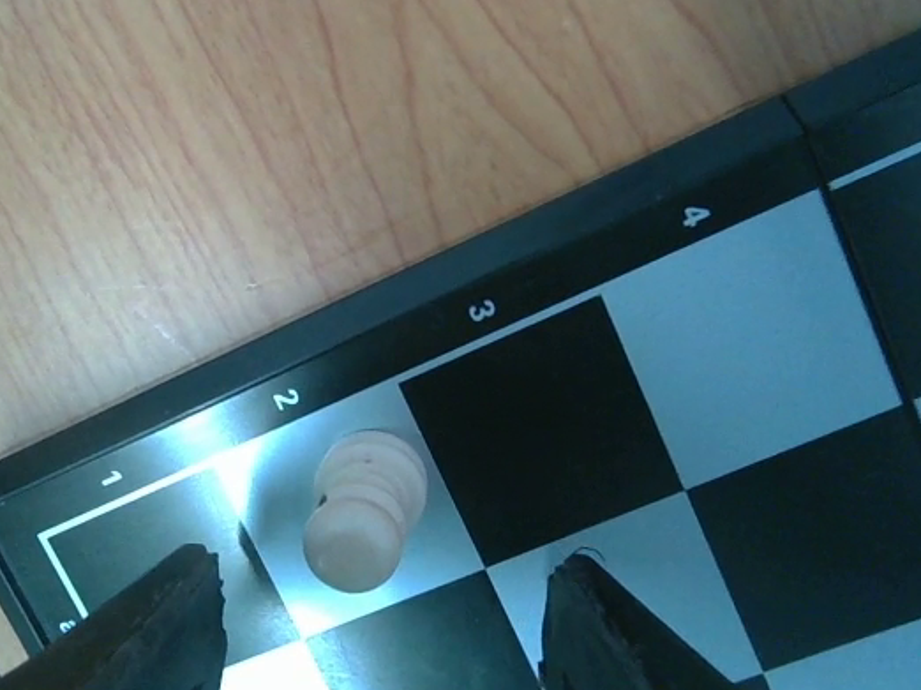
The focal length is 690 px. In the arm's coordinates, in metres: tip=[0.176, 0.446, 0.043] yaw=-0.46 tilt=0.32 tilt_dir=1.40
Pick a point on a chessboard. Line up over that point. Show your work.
Chessboard: at (688, 389)
Spot straight below the gripper: (397, 555)
Gap right in the picture: about 0.041 m
Gap up in the picture: about 0.027 m
Picture right, in the arm's axes = (cos(yaw), sin(yaw)) = (cos(-0.46), sin(-0.46)) = (0.896, -0.444)
Picture up, in the arm's axes = (-sin(yaw), cos(yaw)) = (0.444, 0.896)
Move = gap right * picture right + gap up * picture up = 0.041 * (0.896, -0.444) + 0.027 * (0.444, 0.896) = (0.049, 0.006) m
New position = tip + move = (0.176, 0.446) + (0.049, 0.006) = (0.225, 0.452) m
Length of the move = sqrt(0.049^2 + 0.006^2) = 0.049 m
Lined up already (within 0.02 m)? 0.049 >= 0.02, so no
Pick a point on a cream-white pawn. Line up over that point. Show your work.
Cream-white pawn: at (371, 482)
Spot straight below the gripper: (397, 555)
Gap right in the picture: about -0.002 m
Gap up in the picture: about 0.017 m
Picture right, in the arm's axes = (cos(yaw), sin(yaw)) = (cos(-0.46), sin(-0.46)) = (0.896, -0.444)
Picture up, in the arm's axes = (-sin(yaw), cos(yaw)) = (0.444, 0.896)
Move = gap right * picture right + gap up * picture up = -0.002 * (0.896, -0.444) + 0.017 * (0.444, 0.896) = (0.006, 0.016) m
New position = tip + move = (0.176, 0.446) + (0.006, 0.016) = (0.182, 0.462) m
Length of the move = sqrt(0.006^2 + 0.016^2) = 0.017 m
Lined up already (within 0.02 m)? 0.017 < 0.02, so yes
